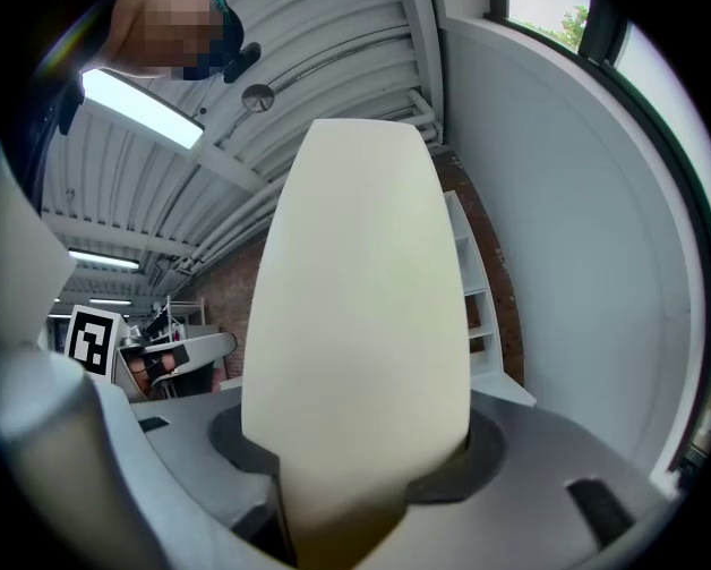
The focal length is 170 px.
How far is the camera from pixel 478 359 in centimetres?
96.5

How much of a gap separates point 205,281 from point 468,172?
13.342 ft

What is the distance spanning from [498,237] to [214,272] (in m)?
3.740

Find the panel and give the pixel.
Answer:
[362,280]

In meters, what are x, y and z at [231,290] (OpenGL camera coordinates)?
(-1.774, -0.079, -2.138)

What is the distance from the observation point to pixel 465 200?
48.64 inches

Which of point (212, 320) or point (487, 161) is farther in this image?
point (212, 320)

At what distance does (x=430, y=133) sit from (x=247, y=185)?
1.844m

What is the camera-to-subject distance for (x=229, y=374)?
2002 millimetres

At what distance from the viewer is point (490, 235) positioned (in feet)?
3.730

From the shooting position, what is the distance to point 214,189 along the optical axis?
154.5cm

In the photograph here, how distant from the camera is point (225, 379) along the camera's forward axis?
6.566 ft

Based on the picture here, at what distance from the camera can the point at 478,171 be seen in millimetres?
1053

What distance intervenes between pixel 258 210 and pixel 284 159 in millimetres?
628

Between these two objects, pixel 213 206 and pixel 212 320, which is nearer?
pixel 213 206

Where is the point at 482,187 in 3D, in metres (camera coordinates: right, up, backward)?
(1.027, 0.789, -1.085)

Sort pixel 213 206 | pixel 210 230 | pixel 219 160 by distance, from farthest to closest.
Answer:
pixel 210 230, pixel 213 206, pixel 219 160

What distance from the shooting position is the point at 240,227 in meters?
1.782
